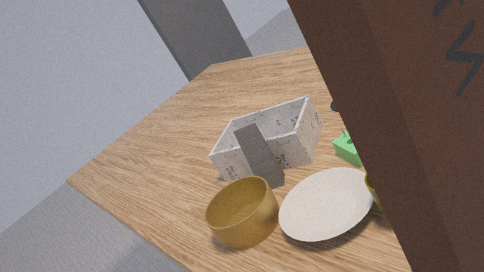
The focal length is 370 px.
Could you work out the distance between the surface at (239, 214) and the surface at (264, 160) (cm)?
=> 12.0cm
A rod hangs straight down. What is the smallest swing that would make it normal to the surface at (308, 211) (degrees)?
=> 1 deg
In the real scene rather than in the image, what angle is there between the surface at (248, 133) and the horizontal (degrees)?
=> 74 deg
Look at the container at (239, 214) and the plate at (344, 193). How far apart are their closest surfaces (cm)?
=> 0.8cm
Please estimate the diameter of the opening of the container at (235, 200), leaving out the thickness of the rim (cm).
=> 12.7cm
